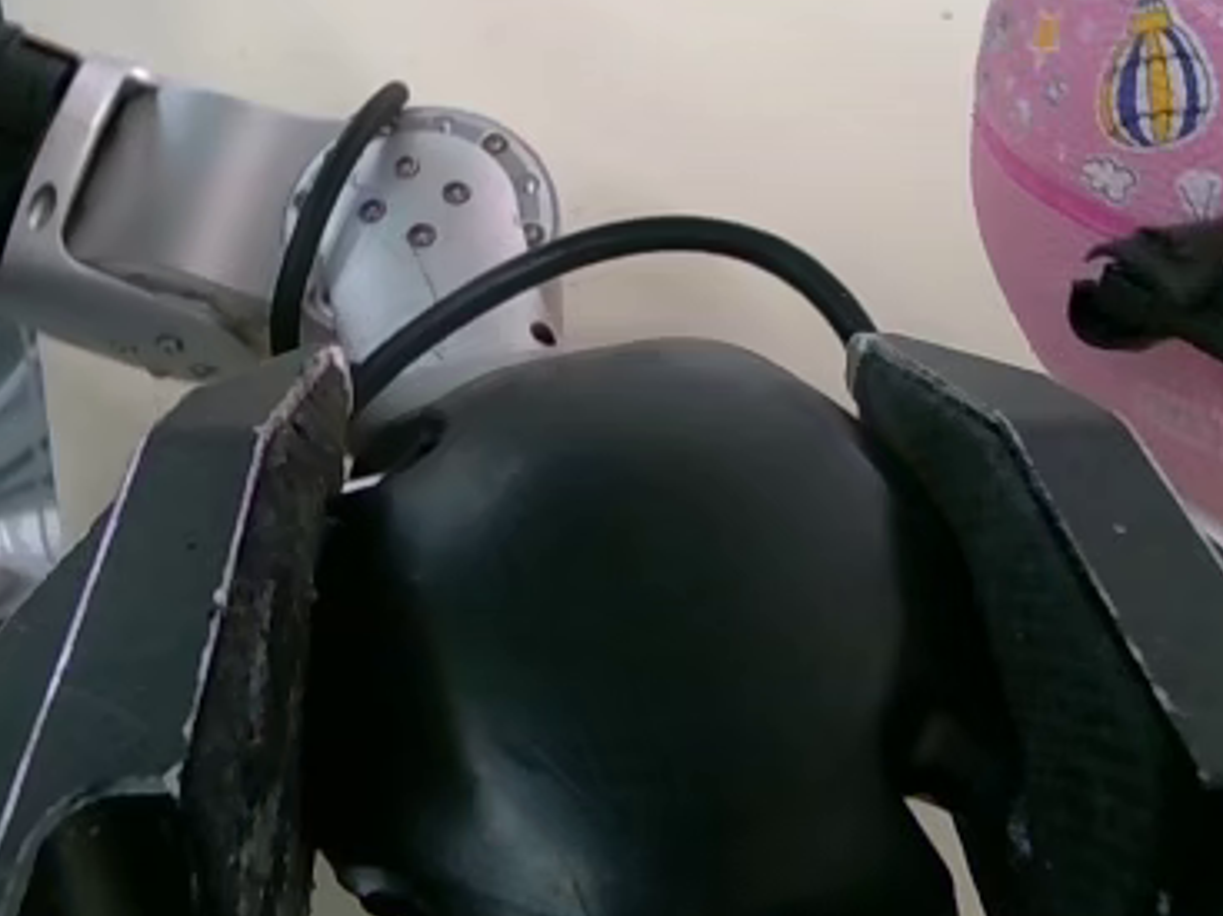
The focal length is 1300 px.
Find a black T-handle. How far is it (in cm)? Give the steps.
Location: (621, 681)
Endpoints: (317, 722), (932, 693)
Span in the image = √((932 - 317)² + (722 - 693)²) = 616 px
Physical span ≈ 3.7 cm
Distance from the camera = focal length · physical span / span in the image = 1300 · 3.7 / 616 = 7.8 cm
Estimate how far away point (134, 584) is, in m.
0.067
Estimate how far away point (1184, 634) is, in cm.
6.2
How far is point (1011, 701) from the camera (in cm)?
7.3
